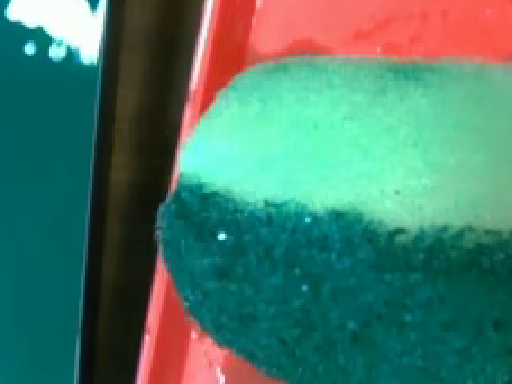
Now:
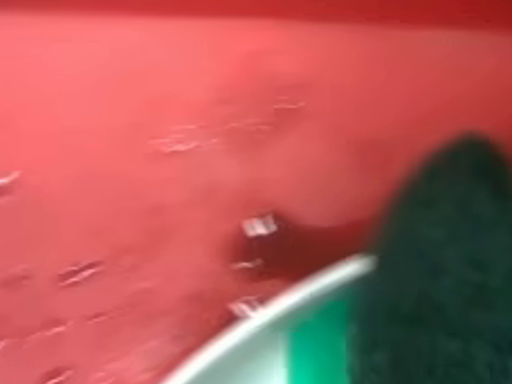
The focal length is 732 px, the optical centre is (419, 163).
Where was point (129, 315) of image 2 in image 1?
[461, 13]
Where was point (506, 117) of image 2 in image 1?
out of view
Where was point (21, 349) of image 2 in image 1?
[406, 21]
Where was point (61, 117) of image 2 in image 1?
out of view
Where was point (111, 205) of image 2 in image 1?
out of view
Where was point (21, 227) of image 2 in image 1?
out of view
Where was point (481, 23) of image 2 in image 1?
out of view
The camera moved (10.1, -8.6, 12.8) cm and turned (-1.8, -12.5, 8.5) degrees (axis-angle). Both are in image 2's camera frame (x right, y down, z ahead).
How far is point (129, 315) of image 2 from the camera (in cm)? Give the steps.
Match in image 1: (461, 13)
Lens distortion: small
Without the rotation = (461, 13) rotated by (1.8, 12.5, -8.5) degrees = (600, -34)
Shift in x = 600 - 129 = 471 px
Pixels from centre = 600 - 419 = 181 px
Depth = (focal length * move right - pixels from centre * move ahead) / shift = (732 * 10.1 - 181 * 12.8) / 471 = (7393.2 - 2316.8) / 471 = 5076.4 / 471 = 10.8 cm
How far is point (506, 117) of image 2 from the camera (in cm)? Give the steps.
Match in image 1: out of view, so can't triangulate
Depth by eye ≈ 9.6 cm
